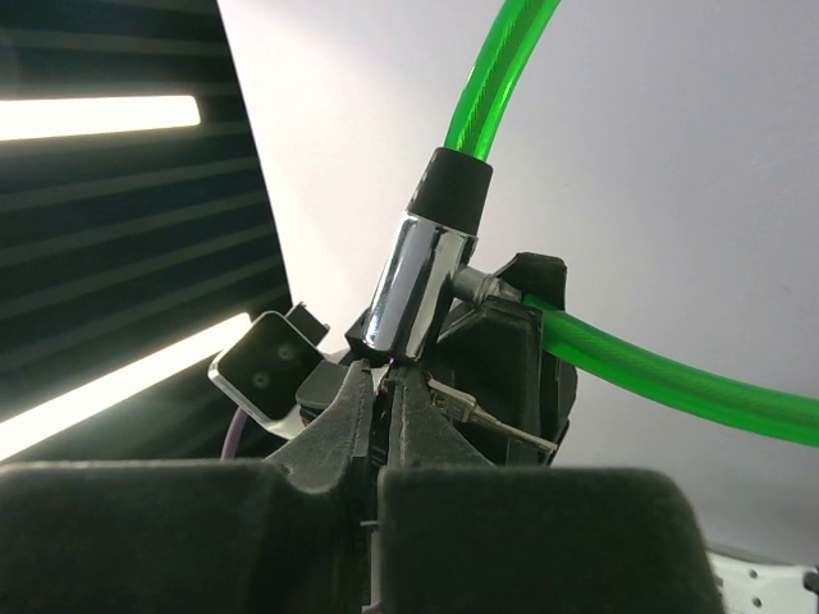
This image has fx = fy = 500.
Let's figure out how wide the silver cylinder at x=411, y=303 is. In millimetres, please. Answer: 21 mm
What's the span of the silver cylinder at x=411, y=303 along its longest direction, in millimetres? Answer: 38 mm
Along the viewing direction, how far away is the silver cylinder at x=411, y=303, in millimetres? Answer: 137 mm
